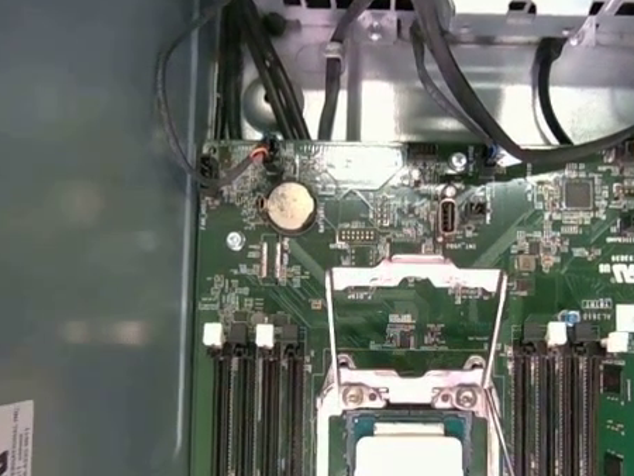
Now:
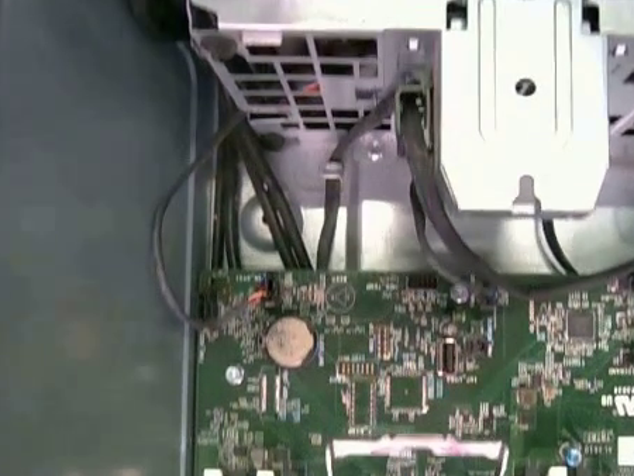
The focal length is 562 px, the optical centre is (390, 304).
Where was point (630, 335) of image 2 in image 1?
[627, 205]
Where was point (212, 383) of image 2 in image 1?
[213, 251]
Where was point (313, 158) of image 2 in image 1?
[314, 44]
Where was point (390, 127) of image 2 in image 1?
[390, 1]
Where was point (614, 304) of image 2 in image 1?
[611, 175]
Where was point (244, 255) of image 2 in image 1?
[245, 132]
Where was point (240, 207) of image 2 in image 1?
[242, 89]
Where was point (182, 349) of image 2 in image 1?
[183, 214]
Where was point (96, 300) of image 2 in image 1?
[101, 102]
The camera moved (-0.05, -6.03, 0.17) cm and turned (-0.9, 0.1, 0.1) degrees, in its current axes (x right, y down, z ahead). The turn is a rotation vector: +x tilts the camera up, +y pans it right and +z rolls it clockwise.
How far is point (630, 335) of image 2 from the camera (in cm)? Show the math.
Match in image 1: (627, 205)
Lens distortion: small
With the camera's turn undone = (627, 205) rotated by (0.9, -0.1, -0.1) degrees = (626, 196)
Disparity in y = 196 - 335 = -139 px
Pixels from centre = 196 - 304 = -108 px
Depth = (focal length * move down - pixels from centre * move ahead) / disparity = (562 * (-6.03) - (-108) * 0.17) / (-139) = (-3388.86 - (-18.36)) / (-139) = -3370.5 / (-139) = 24.2 cm
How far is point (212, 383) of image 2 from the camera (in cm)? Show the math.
Match in image 1: (213, 251)
Lens distortion: small
With the camera's turn undone = (213, 251) rotated by (0.9, -0.1, -0.1) degrees = (212, 242)
Disparity in y = 242 - 383 = -141 px
Pixels from centre = 242 - 304 = -62 px
Depth = (focal length * move down - pixels from centre * move ahead) / disparity = (562 * (-6.03) - (-62) * 0.17) / (-141) = (-3388.86 - (-10.54)) / (-141) = -3378.32 / (-141) = 24.0 cm
